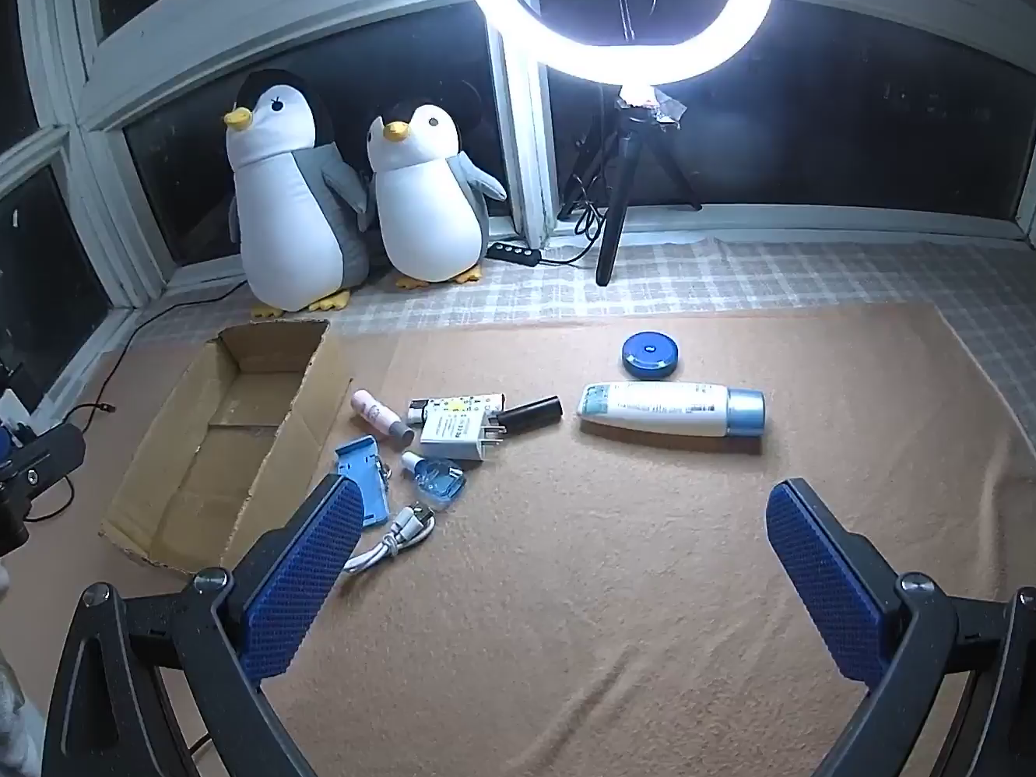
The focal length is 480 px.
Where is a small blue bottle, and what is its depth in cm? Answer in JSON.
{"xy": [441, 479], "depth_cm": 33.4}
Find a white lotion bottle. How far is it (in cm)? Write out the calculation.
Location: (648, 406)
Edge pixels: (581, 400), (765, 415)
Size in pixels = √((765 - 581)² + (415 - 400)²) = 185 px
Real size ≈ 14.1 cm
Distance = focal length · real size / size in pixels = 480 · 14.1 / 185 = 36.6 cm
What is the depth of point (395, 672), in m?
0.231
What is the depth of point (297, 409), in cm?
33.1
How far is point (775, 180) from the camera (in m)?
0.586
